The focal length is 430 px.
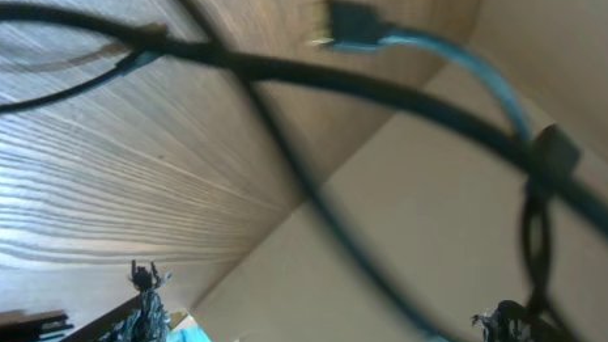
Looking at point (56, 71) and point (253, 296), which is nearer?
point (56, 71)

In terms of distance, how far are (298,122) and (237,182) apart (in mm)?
112

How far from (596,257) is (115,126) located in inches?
31.01

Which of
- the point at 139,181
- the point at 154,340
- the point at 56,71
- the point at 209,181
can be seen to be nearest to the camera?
the point at 154,340

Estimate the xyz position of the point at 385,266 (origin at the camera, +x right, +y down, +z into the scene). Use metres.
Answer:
(0.155, 0.181, 0.800)

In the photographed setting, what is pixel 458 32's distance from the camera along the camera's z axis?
738mm

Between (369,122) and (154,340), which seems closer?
(154,340)

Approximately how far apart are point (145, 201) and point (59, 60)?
206mm

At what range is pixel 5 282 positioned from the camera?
380mm

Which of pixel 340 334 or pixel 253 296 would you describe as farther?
pixel 253 296

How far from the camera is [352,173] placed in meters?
0.85

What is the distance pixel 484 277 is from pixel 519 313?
0.75m

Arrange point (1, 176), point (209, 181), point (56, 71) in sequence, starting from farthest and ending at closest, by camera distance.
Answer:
point (209, 181)
point (1, 176)
point (56, 71)

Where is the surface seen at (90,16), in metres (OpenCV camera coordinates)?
(-0.121, -0.088, 0.248)

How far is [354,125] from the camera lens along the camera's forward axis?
0.72 metres

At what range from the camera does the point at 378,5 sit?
0.47m

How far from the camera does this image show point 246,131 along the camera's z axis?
47.8cm

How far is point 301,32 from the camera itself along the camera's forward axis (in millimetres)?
404

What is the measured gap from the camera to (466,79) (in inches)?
32.89

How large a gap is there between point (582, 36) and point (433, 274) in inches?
18.24

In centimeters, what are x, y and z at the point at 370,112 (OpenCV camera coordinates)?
(11.6, -10.2, 72.6)

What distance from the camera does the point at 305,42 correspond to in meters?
0.42

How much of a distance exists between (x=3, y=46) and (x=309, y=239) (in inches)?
26.36
